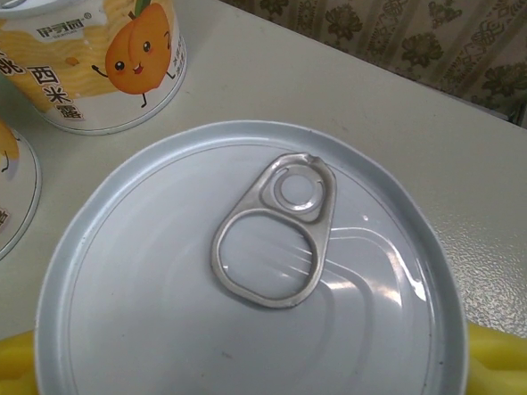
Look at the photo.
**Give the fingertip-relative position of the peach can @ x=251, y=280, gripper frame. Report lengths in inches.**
0.0 inches to the left, 1.1 inches up, 0.6 inches back

